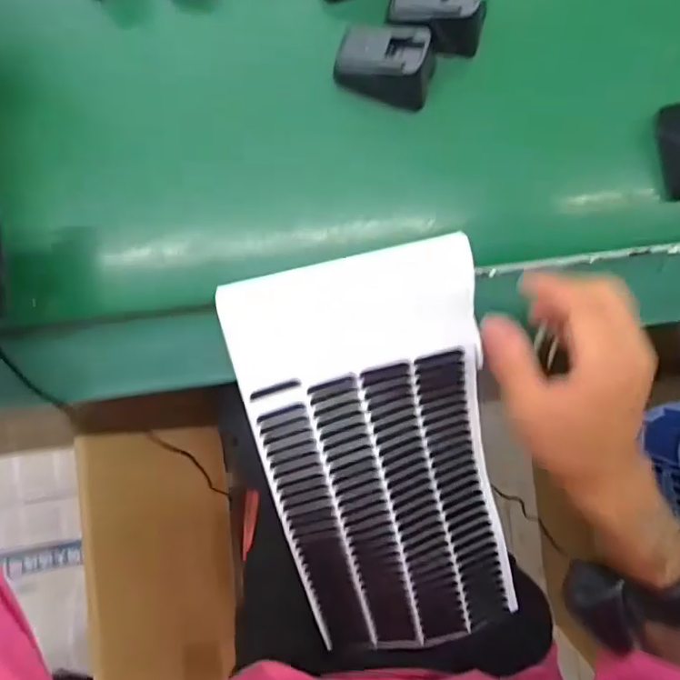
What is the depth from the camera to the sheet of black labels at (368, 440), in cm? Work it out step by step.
Edge pixels: (341, 257), (428, 648)
Physical span across the line of sight ≈ 29.9 cm
Span in the image = √((428 - 341)² + (648 - 257)²) = 401 px
Focal length ≈ 550 px
Distance from the camera = focal length · physical span / span in the image = 550 · 29.9 / 401 = 41.0 cm
